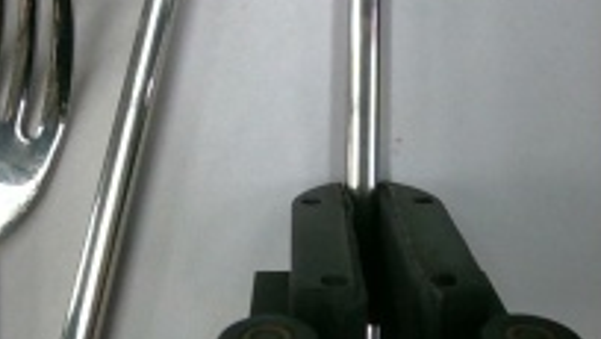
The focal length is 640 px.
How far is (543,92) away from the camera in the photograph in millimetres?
105

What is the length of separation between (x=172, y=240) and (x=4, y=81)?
0.128 ft

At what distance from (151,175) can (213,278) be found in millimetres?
21

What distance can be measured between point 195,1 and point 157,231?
4.0 centimetres

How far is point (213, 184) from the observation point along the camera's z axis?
0.363 ft

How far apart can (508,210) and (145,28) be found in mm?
68

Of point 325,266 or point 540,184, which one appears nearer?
point 325,266

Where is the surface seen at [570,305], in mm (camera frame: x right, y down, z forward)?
(47, 24, 109)

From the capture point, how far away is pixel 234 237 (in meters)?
0.111

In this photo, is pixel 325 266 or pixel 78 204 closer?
pixel 325 266

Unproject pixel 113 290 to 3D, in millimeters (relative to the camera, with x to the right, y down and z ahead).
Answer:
(-33, 22, 114)

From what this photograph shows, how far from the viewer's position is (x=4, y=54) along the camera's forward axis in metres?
0.109

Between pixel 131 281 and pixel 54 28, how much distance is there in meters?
0.045

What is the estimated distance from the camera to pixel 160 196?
11.1 cm

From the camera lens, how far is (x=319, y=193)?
0.101 m

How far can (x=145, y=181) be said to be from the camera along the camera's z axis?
11.1cm

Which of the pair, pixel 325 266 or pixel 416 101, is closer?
pixel 325 266

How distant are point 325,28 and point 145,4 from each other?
0.030 meters

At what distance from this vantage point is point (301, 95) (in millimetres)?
108

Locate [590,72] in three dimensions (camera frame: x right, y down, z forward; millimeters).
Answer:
(47, -16, 104)

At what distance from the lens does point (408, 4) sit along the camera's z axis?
105mm
